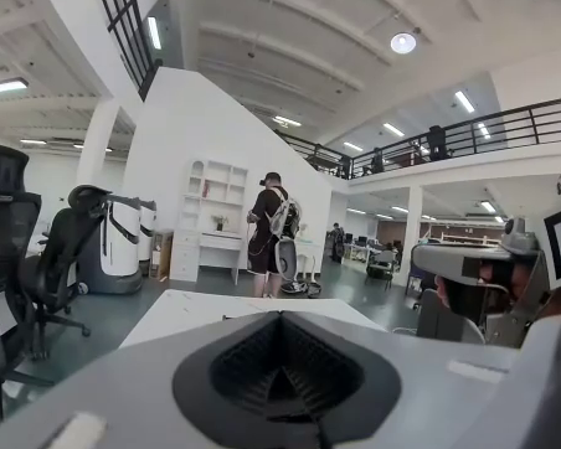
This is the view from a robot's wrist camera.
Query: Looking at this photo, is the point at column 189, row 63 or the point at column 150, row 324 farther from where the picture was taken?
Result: point at column 189, row 63
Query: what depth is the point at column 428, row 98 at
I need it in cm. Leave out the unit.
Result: 375
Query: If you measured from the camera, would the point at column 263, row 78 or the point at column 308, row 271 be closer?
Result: point at column 308, row 271
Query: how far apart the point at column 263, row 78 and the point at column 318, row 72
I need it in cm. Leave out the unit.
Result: 193
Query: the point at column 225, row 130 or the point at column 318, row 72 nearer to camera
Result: point at column 225, row 130
